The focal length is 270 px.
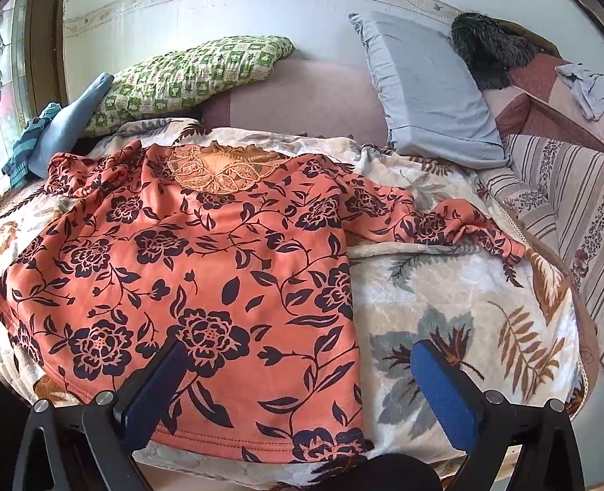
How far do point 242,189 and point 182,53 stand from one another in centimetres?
54.2

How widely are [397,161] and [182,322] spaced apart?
0.56m

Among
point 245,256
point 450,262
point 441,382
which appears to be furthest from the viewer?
point 450,262

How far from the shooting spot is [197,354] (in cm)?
20.5

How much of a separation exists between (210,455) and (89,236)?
324 millimetres

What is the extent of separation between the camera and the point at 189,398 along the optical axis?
178mm

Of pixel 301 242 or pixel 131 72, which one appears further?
pixel 131 72

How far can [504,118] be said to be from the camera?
586 mm

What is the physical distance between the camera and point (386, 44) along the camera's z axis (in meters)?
0.55

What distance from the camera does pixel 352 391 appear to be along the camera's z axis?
19.7cm

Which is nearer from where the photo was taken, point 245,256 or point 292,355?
point 292,355

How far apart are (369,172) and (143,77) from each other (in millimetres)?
650

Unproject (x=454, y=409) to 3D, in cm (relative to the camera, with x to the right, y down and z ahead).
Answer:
(5.2, 5.4, 6.6)

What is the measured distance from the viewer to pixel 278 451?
6.38 inches

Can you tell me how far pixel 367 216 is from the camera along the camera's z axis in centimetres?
40.7

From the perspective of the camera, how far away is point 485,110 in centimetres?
57.6

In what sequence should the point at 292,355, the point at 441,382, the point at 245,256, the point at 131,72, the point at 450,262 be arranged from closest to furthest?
the point at 441,382
the point at 292,355
the point at 245,256
the point at 450,262
the point at 131,72

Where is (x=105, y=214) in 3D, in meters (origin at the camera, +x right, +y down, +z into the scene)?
(-0.305, -0.053, 0.329)

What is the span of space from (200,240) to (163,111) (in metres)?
0.52

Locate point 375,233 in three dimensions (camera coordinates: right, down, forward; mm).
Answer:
(106, -18, 376)

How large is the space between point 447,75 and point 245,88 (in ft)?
1.91

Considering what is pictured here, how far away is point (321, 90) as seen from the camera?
64.0 centimetres

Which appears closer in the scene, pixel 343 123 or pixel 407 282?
pixel 407 282
